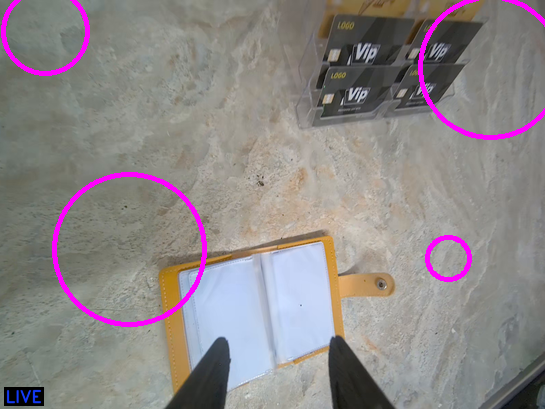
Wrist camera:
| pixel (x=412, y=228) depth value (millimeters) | 265 |
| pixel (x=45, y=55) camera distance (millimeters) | 176 |
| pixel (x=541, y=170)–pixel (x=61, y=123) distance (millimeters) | 625 |
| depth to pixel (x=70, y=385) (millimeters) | 157 |
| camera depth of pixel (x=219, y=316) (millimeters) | 184 |
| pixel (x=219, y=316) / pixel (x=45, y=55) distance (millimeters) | 222 |
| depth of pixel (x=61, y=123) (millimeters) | 173 |
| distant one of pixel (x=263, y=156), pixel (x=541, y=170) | pixel (x=541, y=170) |
